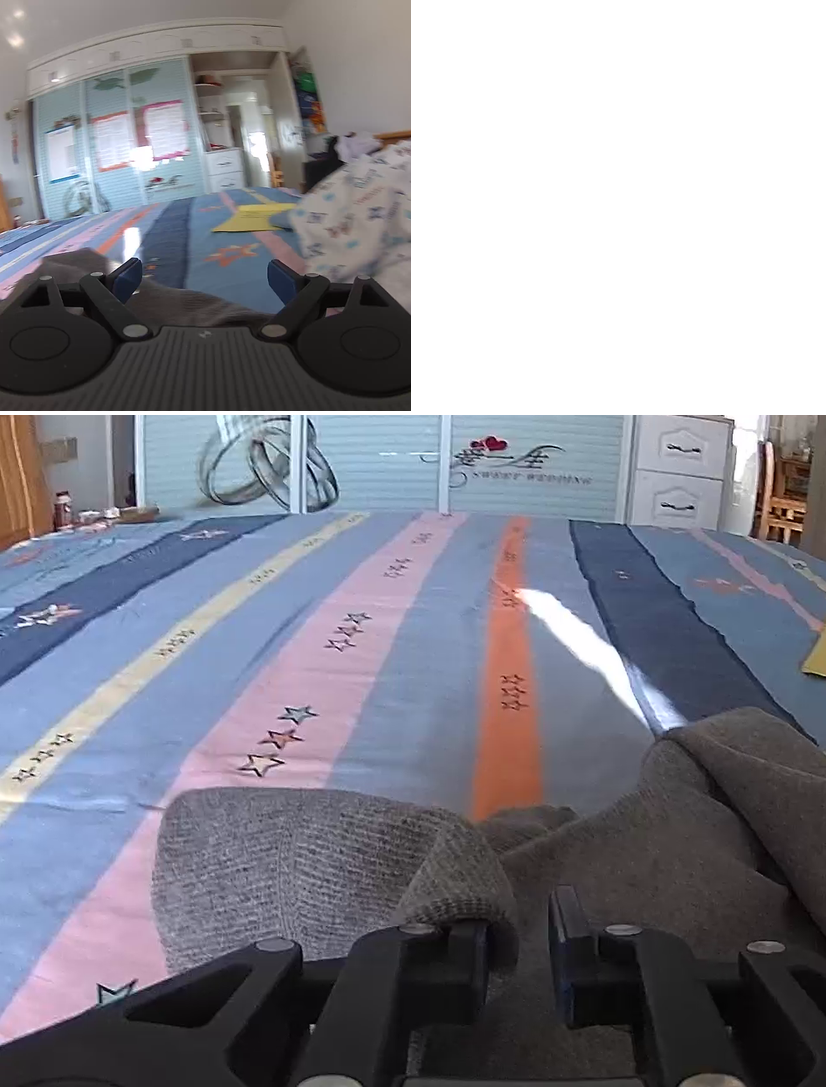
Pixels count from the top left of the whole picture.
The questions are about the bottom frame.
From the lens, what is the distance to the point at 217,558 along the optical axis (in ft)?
4.02

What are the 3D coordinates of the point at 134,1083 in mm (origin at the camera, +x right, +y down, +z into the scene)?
(-33, 37, 62)

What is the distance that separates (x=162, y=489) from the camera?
248.0cm

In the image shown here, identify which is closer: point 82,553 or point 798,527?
point 82,553

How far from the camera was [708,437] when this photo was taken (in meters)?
2.20

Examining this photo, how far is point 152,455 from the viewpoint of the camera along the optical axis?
2.41 metres

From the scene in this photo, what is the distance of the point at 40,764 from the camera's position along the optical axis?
0.53 metres

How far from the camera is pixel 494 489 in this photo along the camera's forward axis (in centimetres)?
241.4

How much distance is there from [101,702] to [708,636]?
2.430ft

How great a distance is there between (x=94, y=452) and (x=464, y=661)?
238.9 cm

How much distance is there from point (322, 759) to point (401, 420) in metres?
2.21

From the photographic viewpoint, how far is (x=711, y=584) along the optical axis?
103.1cm

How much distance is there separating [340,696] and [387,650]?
0.415 feet

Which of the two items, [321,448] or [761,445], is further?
[761,445]

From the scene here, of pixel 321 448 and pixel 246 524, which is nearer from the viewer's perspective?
pixel 246 524

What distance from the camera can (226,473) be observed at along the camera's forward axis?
244.8 centimetres

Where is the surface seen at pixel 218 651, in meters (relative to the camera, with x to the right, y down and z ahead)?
(-0.233, -0.115, 0.748)
